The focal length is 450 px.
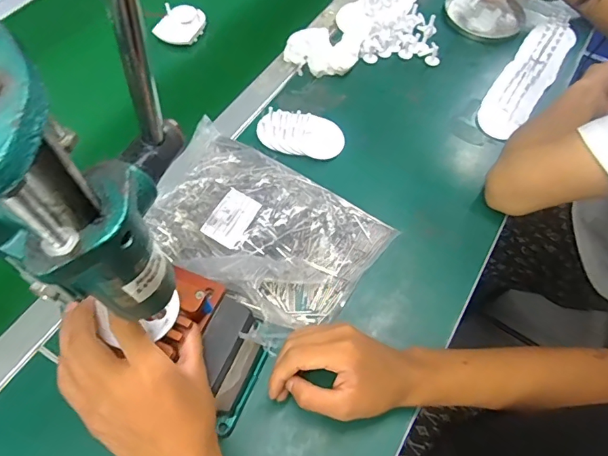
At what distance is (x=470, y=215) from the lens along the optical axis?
21.86 inches

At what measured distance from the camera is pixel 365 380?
0.37 m

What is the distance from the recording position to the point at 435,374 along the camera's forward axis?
40.6 cm

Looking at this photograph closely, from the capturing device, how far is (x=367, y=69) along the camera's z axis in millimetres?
654

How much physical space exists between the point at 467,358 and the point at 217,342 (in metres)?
0.23

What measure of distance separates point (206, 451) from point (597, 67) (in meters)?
0.67

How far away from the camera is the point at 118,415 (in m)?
0.32

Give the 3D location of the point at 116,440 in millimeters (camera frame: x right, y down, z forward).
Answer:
(-131, 150, 325)

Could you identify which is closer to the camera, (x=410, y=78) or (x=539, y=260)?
(x=410, y=78)

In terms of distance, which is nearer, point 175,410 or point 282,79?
point 175,410

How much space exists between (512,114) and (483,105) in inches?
1.62

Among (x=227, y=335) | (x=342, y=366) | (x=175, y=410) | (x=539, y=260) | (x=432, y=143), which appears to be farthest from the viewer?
(x=539, y=260)

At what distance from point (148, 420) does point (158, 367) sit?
3.5 centimetres

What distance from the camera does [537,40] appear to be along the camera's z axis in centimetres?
65.8

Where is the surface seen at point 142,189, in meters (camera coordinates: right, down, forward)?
(-0.096, -0.023, 0.275)

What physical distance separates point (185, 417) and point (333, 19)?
60.6 centimetres

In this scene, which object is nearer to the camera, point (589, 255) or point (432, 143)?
point (432, 143)

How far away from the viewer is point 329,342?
1.228ft

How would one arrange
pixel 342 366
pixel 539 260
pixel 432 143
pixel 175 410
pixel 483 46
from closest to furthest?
pixel 175 410
pixel 342 366
pixel 432 143
pixel 483 46
pixel 539 260

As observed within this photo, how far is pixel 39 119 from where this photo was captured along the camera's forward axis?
0.520 feet

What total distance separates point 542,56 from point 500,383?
1.635 ft

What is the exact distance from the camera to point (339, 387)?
0.38 metres

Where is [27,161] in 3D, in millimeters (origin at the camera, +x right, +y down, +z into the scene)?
(-89, -22, 152)
